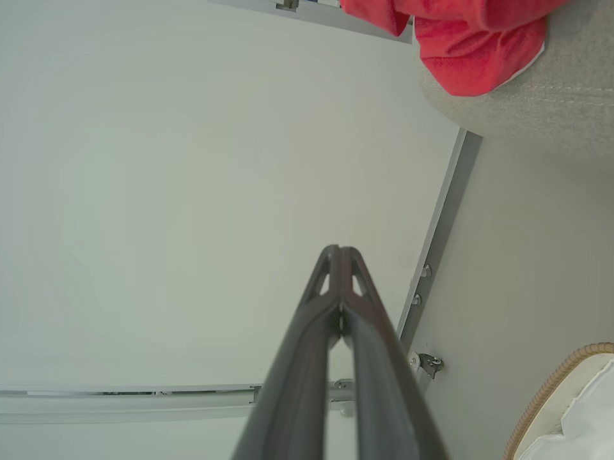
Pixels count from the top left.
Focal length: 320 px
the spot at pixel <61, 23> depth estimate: 23.8 inches
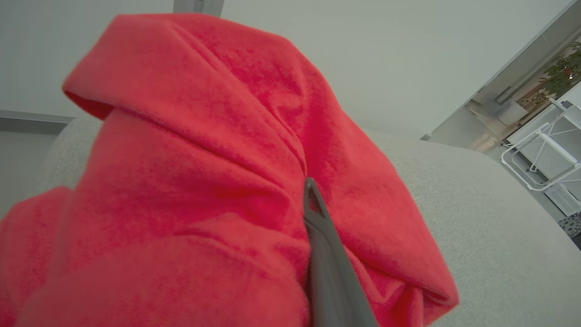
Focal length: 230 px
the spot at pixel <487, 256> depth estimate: 10.5 inches
